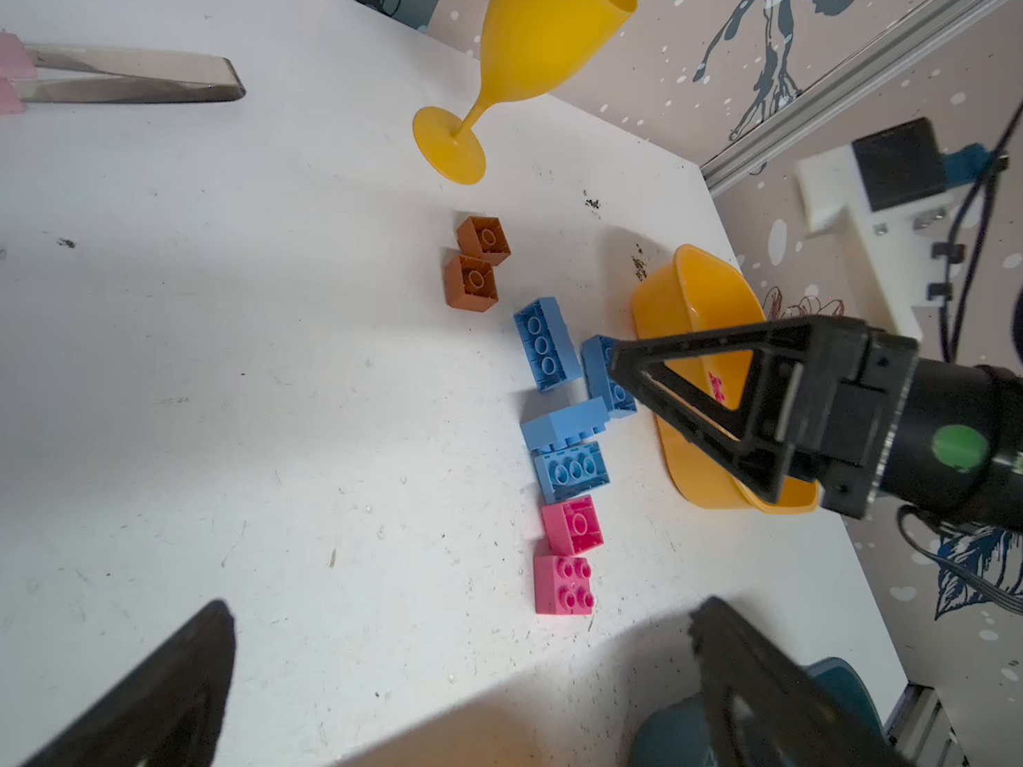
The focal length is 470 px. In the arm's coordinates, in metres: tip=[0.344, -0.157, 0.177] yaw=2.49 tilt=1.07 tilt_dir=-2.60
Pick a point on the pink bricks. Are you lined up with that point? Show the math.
Pink bricks: at (570, 545)
Where the gripper would land if lowered vertically: (256, 625)
Error right in the picture ≈ 0.180 m
Error up in the picture ≈ 0.041 m
Picture right, in the arm's axes = (cos(yaw), sin(yaw)) = (cos(2.49), sin(2.49)) = (-0.795, 0.606)
Picture up, in the arm's axes = (-sin(yaw), cos(yaw)) = (-0.606, -0.795)
Move = error right × picture right + error up × picture up = 0.180 × (-0.795, 0.606) + 0.041 × (-0.606, -0.795) = (-0.168, 0.076) m
New position = tip + move = (0.344, -0.157) + (-0.168, 0.076) = (0.176, -0.081) m
Length of the move = √((-0.168)² + 0.076²) = 0.184 m
Lined up (within 0.02 m)? 0.184 ≥ 0.02, so no
